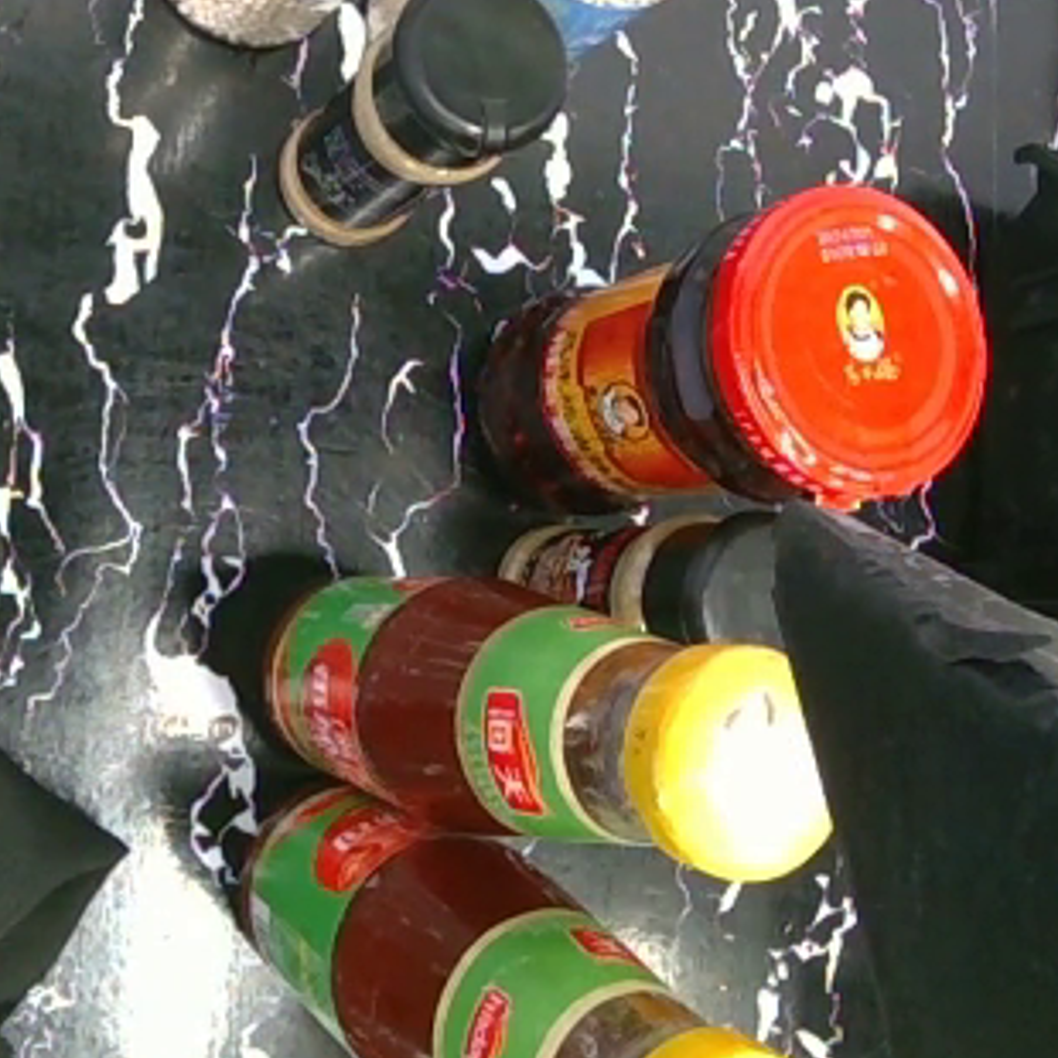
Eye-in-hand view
> Could you tell me the width of the red-lidded jar at pixel (796, 360)?
A. 8.8 centimetres
B. 13.5 centimetres
C. 5.8 centimetres
C
> Guess how far the red-lidded jar at pixel (796, 360) is from the lens.
A. 53.0 centimetres
B. 26.9 centimetres
B
